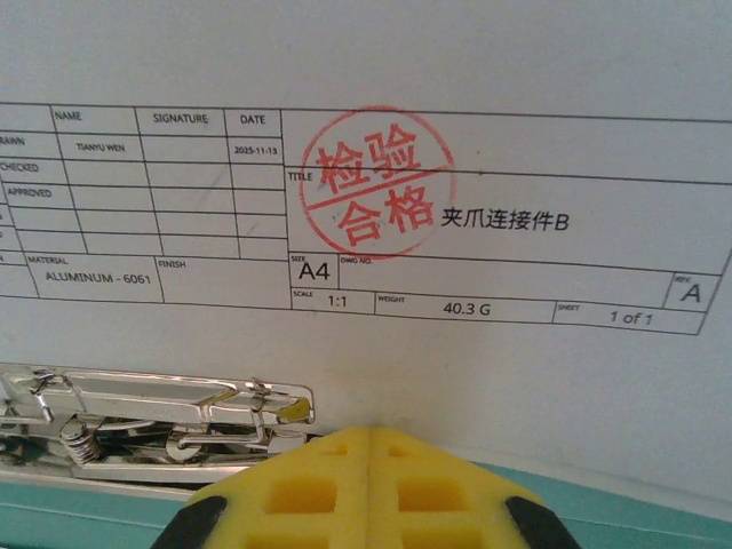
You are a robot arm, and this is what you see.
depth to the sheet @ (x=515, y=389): 8.7 cm
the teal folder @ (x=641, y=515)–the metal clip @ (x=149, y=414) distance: 10.9 cm
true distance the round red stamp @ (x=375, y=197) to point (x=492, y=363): 3.8 cm
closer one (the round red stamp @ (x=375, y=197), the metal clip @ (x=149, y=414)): The round red stamp
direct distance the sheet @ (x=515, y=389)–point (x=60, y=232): 9.1 cm
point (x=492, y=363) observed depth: 8.5 cm
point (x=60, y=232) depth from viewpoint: 8.3 cm
